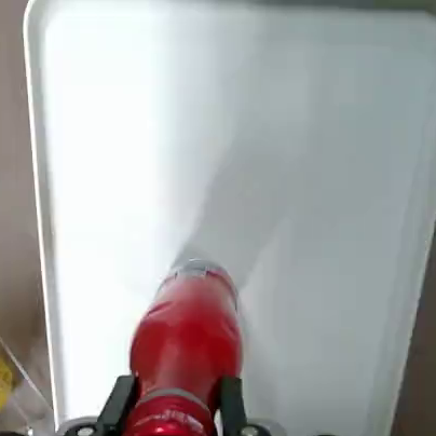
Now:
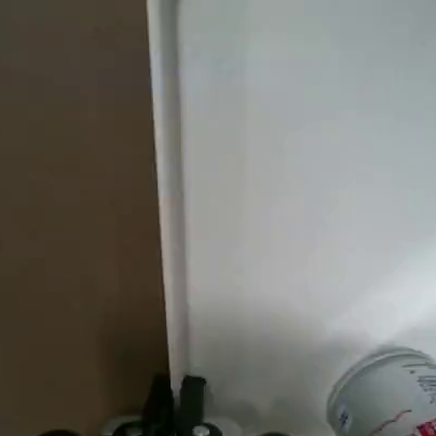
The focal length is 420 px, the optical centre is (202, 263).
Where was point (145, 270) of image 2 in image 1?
out of view
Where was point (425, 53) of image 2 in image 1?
out of view
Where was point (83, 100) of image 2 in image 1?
out of view
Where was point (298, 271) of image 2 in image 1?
out of view
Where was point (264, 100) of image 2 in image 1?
out of view
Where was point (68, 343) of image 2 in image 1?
out of view
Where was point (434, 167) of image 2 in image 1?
out of view
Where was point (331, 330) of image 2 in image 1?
out of view
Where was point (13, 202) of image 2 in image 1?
out of view
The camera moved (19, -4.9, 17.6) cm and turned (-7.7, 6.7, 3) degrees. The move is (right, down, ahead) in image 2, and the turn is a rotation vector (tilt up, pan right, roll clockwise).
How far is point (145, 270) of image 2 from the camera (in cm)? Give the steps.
In image 1: out of view, so can't triangulate
Estimated depth: about 13.5 cm
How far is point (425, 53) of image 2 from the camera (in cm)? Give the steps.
In image 1: out of view, so can't triangulate
Estimated depth: about 10.4 cm
